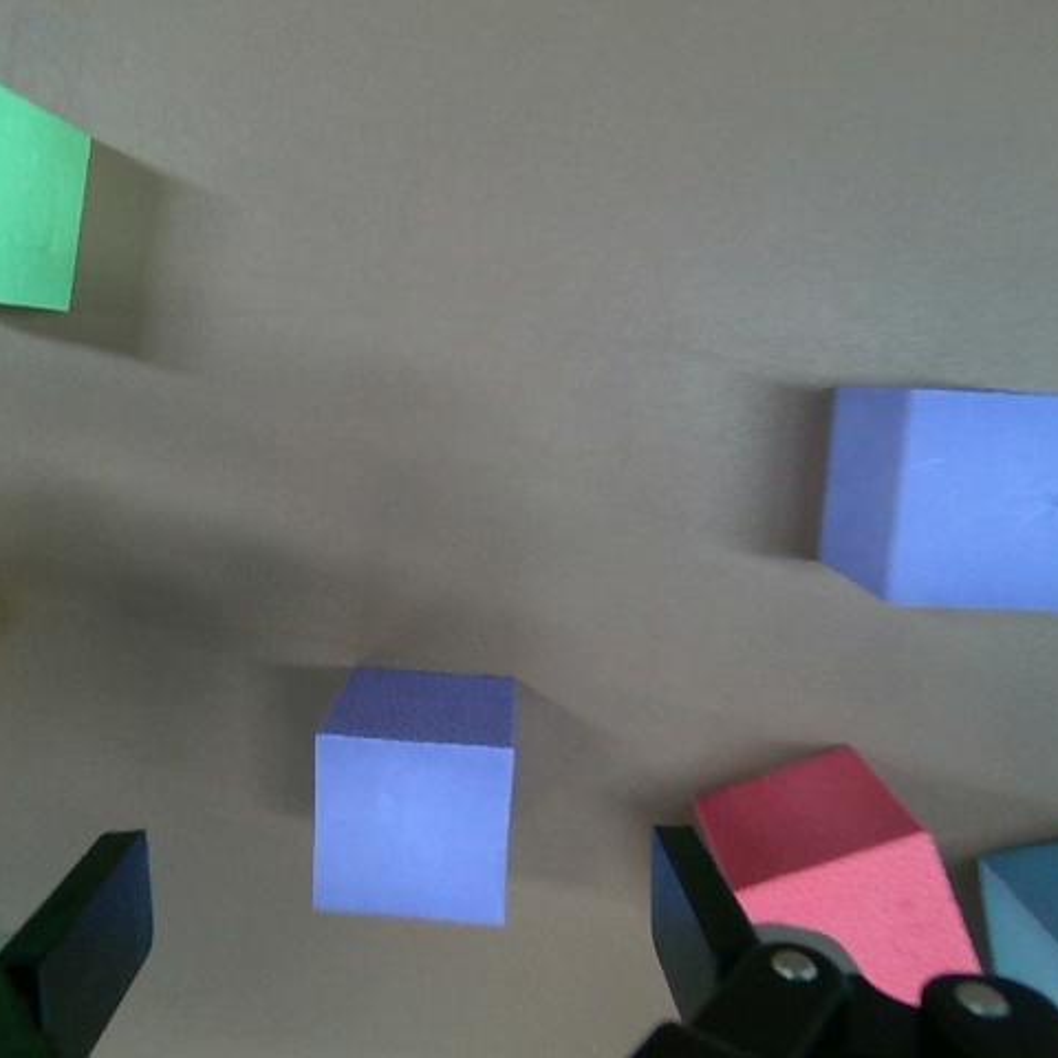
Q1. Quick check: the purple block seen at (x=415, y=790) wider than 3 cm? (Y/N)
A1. Y.

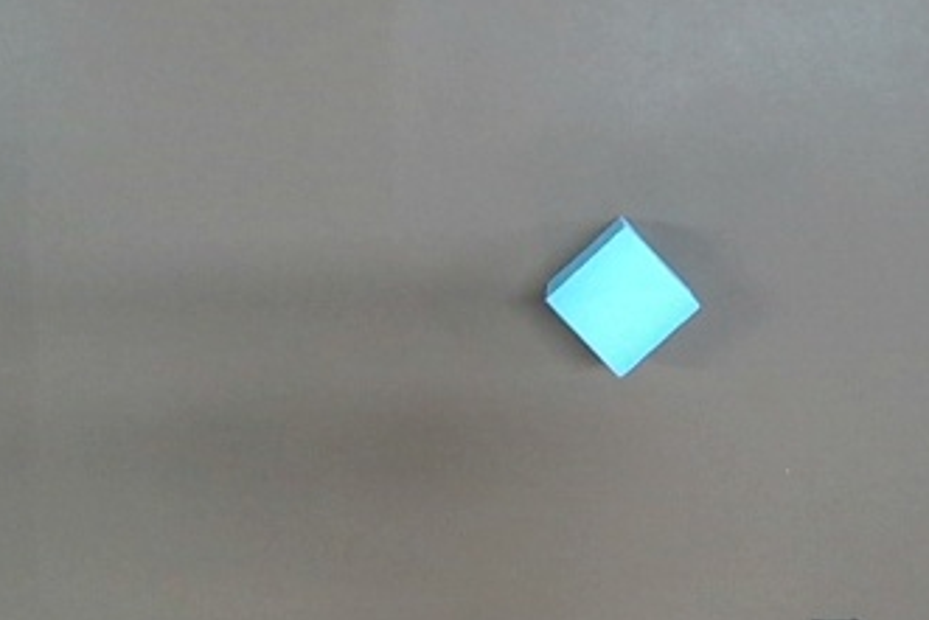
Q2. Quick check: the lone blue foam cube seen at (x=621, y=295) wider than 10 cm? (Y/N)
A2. N.

